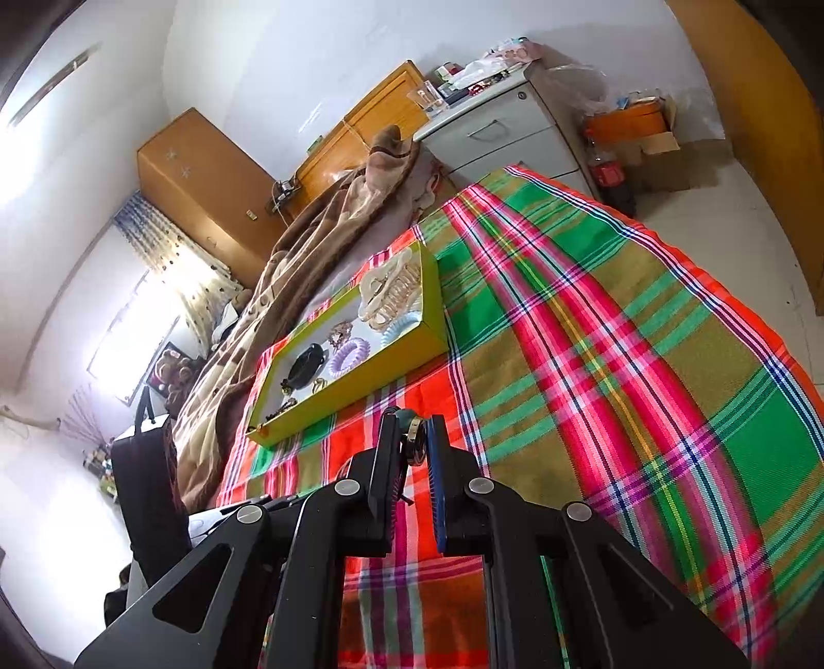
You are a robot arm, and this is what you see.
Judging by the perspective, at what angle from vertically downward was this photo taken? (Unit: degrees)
59

